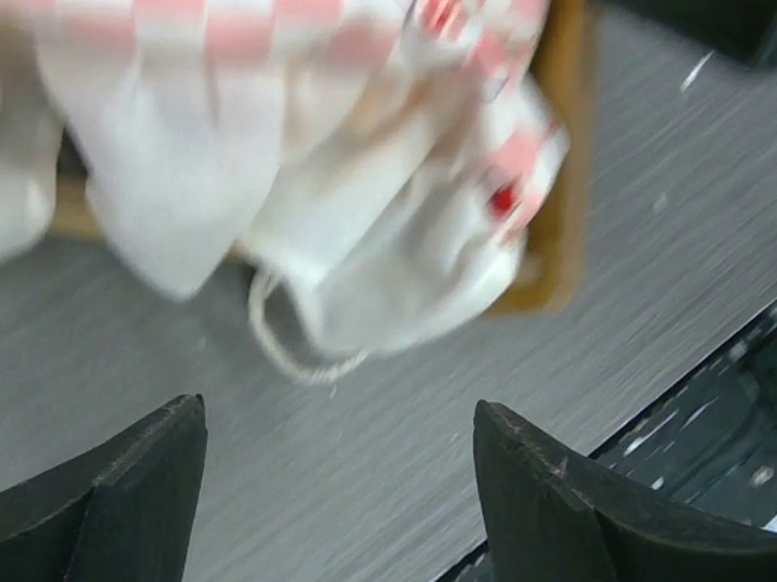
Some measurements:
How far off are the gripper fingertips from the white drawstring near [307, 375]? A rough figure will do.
Around 18 centimetres
